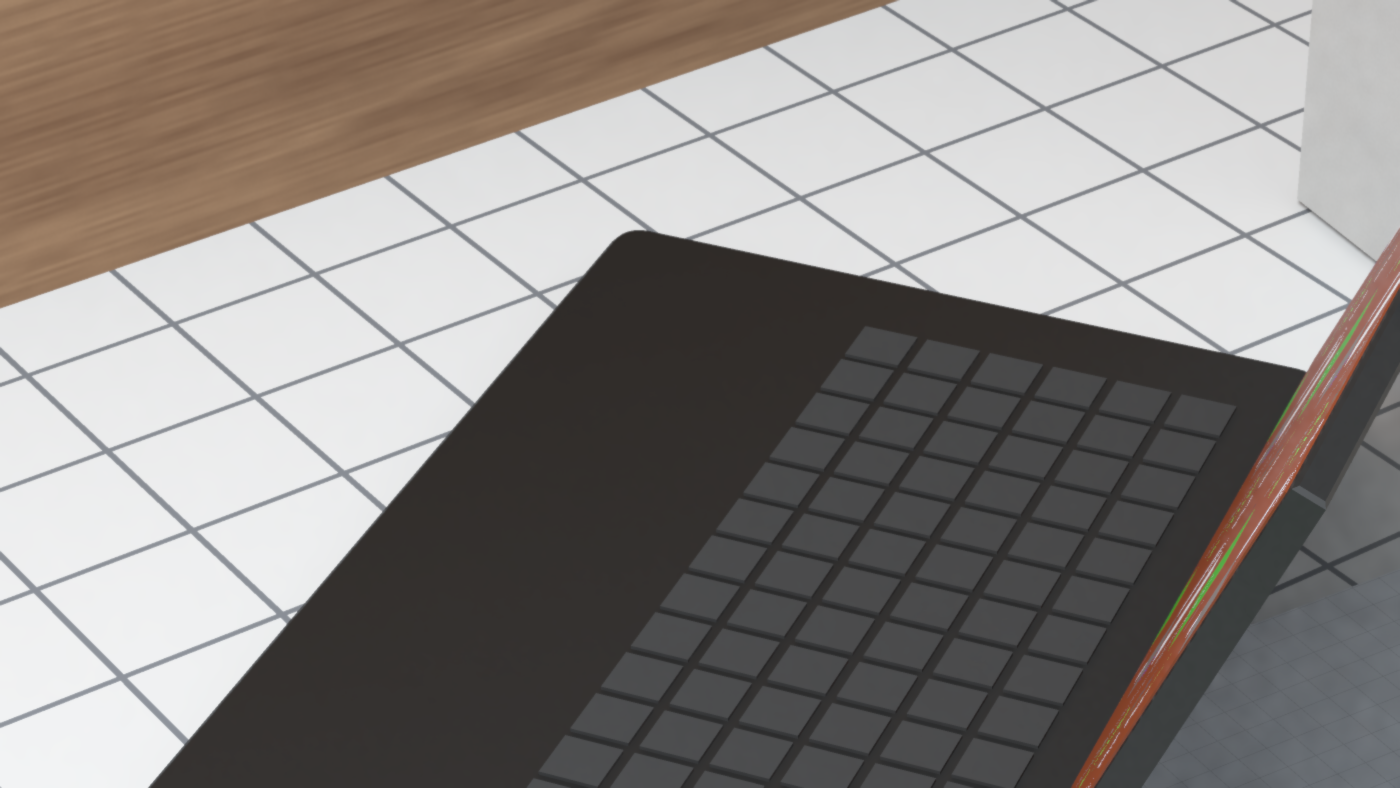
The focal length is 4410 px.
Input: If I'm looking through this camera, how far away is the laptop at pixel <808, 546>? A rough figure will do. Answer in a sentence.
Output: The photo places the laptop at pixel <808, 546> at a depth of 1.17 meters.
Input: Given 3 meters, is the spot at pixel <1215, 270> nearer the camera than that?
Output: Yes.
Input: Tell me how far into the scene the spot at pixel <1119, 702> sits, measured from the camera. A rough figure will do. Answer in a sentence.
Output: Seen from the camera, the spot at pixel <1119, 702> lies at a depth of 1.10 meters.
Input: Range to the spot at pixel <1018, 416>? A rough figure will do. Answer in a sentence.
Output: The range from the camera to the spot at pixel <1018, 416> is 1.23 meters.
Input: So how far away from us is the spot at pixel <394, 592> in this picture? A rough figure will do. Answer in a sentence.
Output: The camera is separated from the spot at pixel <394, 592> by 1.16 meters.
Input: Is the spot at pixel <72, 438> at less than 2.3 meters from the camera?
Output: Yes.
